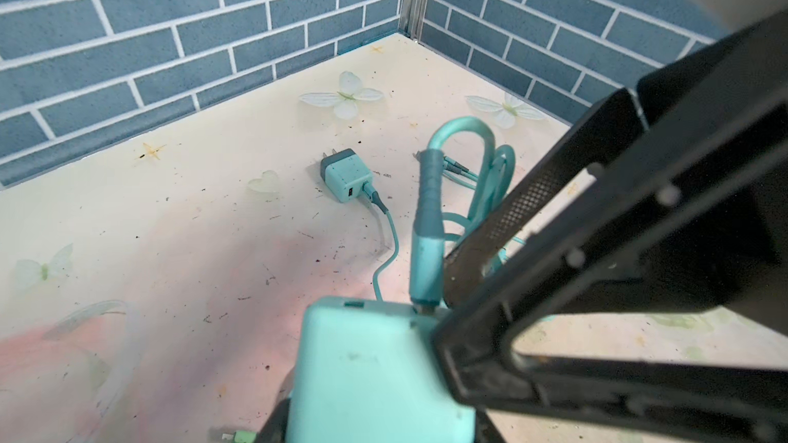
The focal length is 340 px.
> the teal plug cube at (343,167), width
45 mm
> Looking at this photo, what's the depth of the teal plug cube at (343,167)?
368 mm
